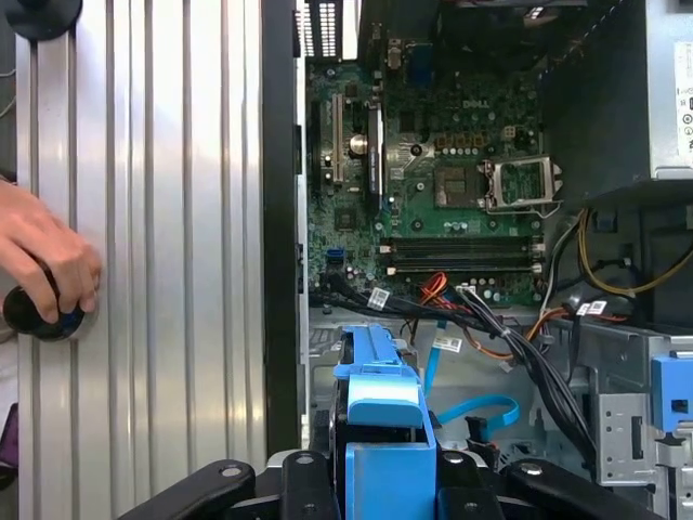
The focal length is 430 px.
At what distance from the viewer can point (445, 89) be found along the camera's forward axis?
43.0 cm

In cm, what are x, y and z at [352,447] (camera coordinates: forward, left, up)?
(10.8, -0.2, -4.6)

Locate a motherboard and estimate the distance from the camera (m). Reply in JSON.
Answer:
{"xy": [454, 194], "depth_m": 0.426}

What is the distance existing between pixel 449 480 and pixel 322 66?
41.3 centimetres

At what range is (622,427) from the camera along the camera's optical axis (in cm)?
28.1

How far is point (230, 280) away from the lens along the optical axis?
44.5 centimetres

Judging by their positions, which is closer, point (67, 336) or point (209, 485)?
point (209, 485)

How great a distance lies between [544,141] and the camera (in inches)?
16.76

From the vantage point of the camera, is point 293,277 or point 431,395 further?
point 431,395

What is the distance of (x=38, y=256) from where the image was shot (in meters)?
0.375

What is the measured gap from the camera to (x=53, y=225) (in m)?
0.398

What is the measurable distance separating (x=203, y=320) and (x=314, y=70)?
0.907ft

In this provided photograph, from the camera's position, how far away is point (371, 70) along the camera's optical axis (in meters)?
0.429

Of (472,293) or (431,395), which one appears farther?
(431,395)

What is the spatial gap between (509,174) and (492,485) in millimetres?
373

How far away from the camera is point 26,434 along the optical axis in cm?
43.8

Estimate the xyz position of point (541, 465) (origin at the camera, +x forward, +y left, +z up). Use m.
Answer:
(0.110, -0.051, -0.052)

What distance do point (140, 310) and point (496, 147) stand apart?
397 mm
